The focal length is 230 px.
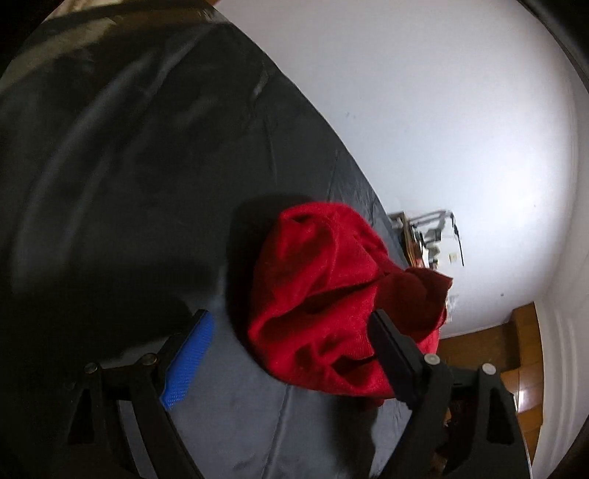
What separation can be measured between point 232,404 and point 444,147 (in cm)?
179.3

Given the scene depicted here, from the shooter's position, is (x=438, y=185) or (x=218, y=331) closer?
(x=218, y=331)

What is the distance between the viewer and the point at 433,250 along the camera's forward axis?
6.339ft

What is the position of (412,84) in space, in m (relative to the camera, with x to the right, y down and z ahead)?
(0.767, -1.041, 0.971)

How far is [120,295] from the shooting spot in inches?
3.38

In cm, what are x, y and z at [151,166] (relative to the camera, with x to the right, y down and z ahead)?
(-8.4, -5.0, 11.1)

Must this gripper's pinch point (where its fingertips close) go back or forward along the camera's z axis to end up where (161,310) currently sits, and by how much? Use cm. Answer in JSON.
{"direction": "back", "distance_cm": 2.8}

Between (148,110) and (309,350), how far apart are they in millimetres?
207

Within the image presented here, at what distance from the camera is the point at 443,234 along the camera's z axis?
1792mm

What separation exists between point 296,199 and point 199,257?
0.431ft

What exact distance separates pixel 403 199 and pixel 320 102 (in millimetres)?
1012

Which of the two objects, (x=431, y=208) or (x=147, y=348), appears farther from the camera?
(x=431, y=208)

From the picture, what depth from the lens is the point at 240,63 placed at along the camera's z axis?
214 millimetres

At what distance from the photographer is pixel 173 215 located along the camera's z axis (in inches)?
4.68

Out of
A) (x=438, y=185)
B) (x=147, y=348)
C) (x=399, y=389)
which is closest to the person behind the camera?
(x=399, y=389)

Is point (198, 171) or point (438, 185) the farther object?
point (438, 185)

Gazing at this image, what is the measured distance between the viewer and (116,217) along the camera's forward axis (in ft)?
0.300

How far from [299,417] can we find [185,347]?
140 mm

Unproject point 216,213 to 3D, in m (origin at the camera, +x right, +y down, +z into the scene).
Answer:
(-0.050, -0.025, 0.145)

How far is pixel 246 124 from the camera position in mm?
193

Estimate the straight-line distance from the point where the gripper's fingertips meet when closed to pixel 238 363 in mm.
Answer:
52

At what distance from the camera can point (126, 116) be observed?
97 mm

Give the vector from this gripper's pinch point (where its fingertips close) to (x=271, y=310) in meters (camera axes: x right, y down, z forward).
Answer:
(-0.012, 0.005, 0.012)

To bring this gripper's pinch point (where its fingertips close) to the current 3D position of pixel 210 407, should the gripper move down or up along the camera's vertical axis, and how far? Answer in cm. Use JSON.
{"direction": "down", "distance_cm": 5.9}

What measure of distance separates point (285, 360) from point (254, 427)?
0.188ft

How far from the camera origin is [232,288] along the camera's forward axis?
0.145m

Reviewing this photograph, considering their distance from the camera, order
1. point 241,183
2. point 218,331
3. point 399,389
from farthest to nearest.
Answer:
1. point 241,183
2. point 218,331
3. point 399,389
